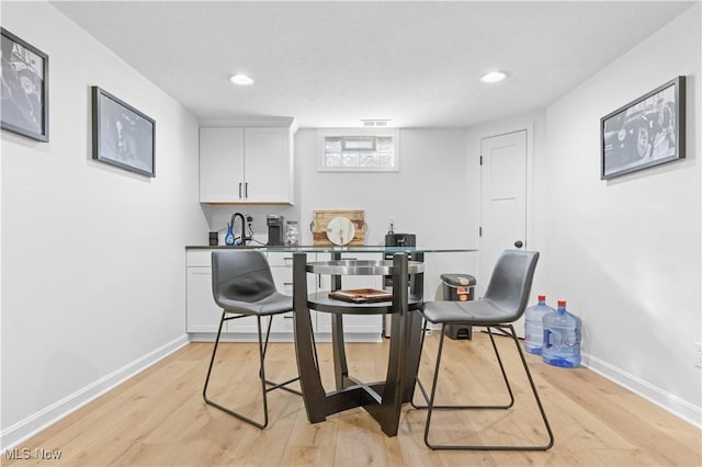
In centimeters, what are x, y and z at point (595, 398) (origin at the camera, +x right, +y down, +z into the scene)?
(152, 103, 230)

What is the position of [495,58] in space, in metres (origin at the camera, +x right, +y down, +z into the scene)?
(1.02, -1.24, 2.61)

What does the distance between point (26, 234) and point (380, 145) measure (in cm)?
344

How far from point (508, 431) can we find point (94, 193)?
2.77 m

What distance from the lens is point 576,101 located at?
3141mm

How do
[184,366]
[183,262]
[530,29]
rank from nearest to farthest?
1. [530,29]
2. [184,366]
3. [183,262]

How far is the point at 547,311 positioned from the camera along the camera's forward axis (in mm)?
3408

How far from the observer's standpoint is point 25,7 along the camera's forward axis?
1854 mm

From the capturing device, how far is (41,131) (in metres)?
1.91

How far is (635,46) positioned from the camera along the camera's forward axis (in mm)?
2439

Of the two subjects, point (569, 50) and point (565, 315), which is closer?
point (569, 50)

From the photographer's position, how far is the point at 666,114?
2.16 meters

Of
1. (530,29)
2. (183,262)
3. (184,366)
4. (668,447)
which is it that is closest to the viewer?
(668,447)

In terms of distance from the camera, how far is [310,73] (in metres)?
2.87

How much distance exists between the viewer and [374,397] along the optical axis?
77.1 inches

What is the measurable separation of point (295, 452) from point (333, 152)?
3.39 meters

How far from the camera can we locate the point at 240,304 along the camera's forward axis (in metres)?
2.09

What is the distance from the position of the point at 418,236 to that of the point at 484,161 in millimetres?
1125

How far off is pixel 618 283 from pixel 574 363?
0.74m

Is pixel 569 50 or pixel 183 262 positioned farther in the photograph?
pixel 183 262

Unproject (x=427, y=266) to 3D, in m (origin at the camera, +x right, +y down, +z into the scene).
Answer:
(0.90, 0.39, 4.36)

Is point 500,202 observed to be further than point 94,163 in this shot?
Yes

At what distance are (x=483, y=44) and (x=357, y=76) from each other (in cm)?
95
